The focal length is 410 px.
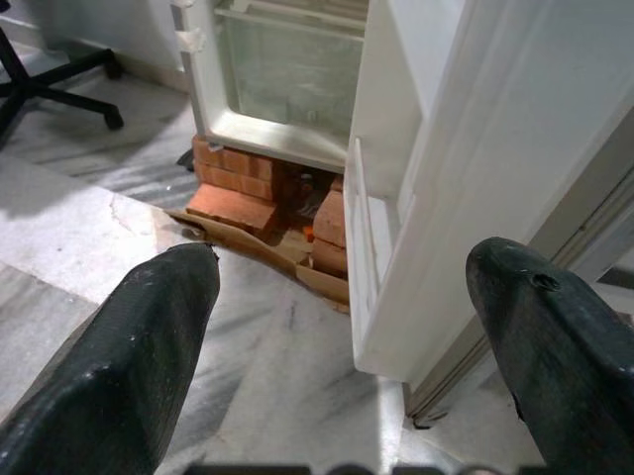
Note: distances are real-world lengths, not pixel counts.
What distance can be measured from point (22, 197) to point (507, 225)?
116.8 cm

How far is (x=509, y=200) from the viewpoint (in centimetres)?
27.9

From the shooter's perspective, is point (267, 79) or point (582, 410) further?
point (267, 79)

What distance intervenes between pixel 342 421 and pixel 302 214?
49.9 centimetres

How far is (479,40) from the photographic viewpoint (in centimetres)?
20.0

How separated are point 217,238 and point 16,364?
0.460m

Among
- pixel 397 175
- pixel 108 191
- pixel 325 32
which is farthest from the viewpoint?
pixel 108 191

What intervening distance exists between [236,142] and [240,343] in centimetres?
42.1

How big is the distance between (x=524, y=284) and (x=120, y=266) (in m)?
0.974

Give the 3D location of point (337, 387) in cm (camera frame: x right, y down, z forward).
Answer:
(3.3, 28.8, 77.4)

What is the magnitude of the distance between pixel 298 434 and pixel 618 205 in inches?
25.34

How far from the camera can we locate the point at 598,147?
0.238 meters

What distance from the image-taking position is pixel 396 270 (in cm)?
34.3

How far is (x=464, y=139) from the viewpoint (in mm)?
248

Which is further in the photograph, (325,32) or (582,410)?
(325,32)

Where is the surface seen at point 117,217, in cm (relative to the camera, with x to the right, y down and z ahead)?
(-50.7, -5.2, 100.3)

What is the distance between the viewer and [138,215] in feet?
3.308

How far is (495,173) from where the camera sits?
10.40 inches

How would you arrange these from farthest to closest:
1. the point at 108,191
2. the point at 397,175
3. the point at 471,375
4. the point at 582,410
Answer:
the point at 108,191
the point at 397,175
the point at 471,375
the point at 582,410

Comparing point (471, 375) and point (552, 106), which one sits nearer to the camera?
point (552, 106)

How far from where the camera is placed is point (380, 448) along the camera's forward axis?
70.7cm

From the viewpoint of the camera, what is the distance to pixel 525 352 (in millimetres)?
75

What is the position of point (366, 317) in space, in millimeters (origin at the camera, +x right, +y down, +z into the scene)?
(50, 87, 442)
